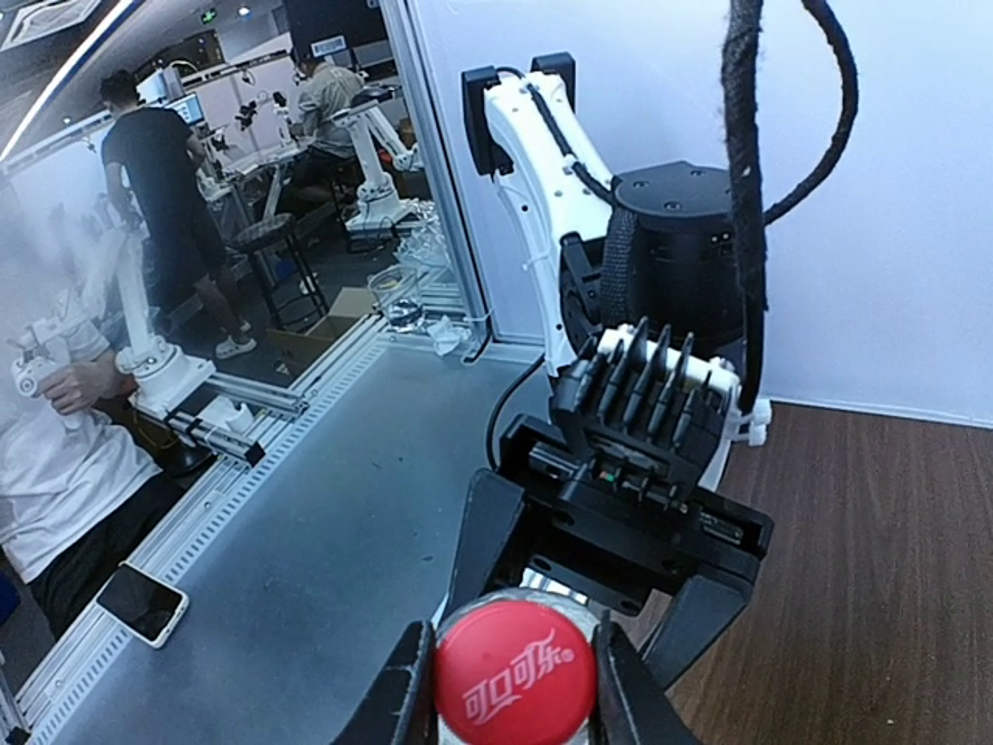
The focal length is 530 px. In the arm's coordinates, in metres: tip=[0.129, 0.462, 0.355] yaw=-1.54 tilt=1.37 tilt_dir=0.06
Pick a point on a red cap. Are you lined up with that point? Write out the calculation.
Red cap: pixel (515, 666)
Spot straight below the gripper: (512, 651)
Gap right in the picture: about 0.003 m
Gap up in the picture: about -0.009 m
Picture right, in the arm's axes = (cos(yaw), sin(yaw)) = (cos(-1.54), sin(-1.54)) = (0.031, -1.000)
Picture up, in the arm's axes = (-sin(yaw), cos(yaw)) = (1.000, 0.031)
Move = gap right * picture right + gap up * picture up = 0.003 * (0.031, -1.000) + (-0.009) * (1.000, 0.031) = (-0.009, -0.003) m
New position = tip + move = (0.129, 0.462) + (-0.009, -0.003) = (0.120, 0.459) m
Length of the move = sqrt((-0.009)^2 + (-0.003)^2) = 0.009 m
Lined up (within 0.02 m)? 0.009 < 0.02, so yes
